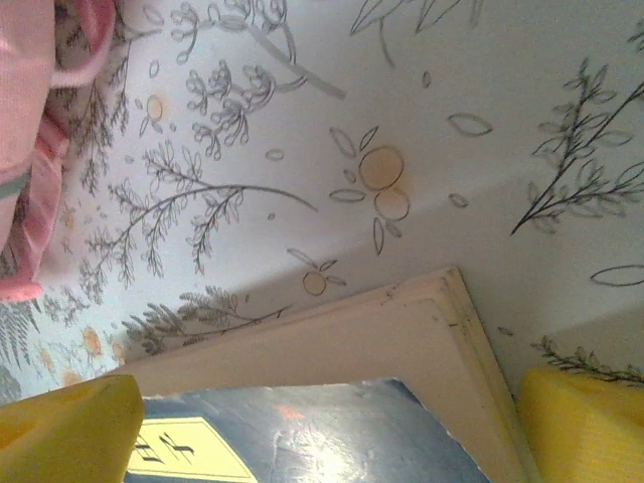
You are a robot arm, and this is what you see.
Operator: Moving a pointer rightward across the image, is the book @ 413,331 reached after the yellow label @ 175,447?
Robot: Yes
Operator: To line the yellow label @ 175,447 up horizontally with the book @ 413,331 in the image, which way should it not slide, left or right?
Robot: Left
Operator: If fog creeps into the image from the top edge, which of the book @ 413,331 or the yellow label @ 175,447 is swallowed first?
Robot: The book
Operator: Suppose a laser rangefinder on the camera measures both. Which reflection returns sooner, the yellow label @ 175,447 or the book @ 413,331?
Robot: The book
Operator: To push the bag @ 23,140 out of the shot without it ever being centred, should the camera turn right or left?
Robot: Right
